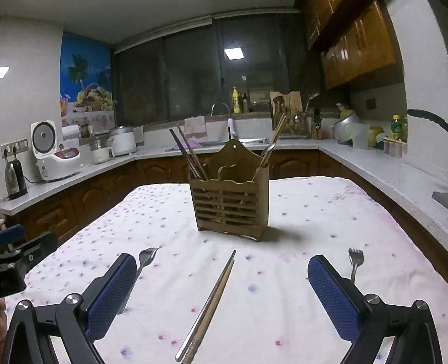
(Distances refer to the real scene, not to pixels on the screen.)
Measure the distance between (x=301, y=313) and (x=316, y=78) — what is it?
2.123 m

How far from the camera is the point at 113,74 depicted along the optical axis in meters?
2.078

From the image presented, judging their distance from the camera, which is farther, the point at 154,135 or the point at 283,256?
the point at 154,135

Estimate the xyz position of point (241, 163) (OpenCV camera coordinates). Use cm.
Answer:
(3.5, -3.7, 41.6)

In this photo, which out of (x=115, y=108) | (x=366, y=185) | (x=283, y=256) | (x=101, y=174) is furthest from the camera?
(x=115, y=108)

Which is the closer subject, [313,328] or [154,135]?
[313,328]

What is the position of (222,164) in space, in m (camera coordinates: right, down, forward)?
(-0.003, -0.036, 0.436)

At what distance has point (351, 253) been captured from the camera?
28.7cm

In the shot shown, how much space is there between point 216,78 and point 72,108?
1.507 meters

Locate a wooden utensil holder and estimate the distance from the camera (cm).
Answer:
[231,200], 37.9 cm

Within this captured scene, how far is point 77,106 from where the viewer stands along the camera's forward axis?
5.253 ft

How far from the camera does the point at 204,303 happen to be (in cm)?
23.6

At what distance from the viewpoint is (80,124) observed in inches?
65.45

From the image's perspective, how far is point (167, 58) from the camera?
2.005m

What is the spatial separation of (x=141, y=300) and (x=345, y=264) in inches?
12.41

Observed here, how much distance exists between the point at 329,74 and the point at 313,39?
1.150 feet

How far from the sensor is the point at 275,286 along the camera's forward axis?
0.255 m

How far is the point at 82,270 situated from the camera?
0.296 meters
